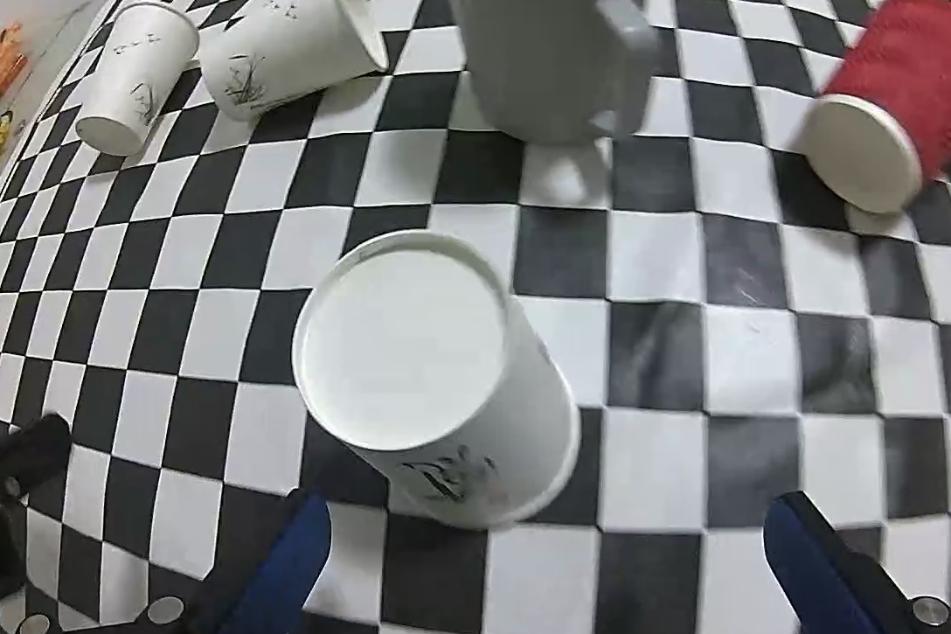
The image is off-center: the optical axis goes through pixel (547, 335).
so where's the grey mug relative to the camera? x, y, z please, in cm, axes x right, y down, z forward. (-0.5, -11.6, 16.9)
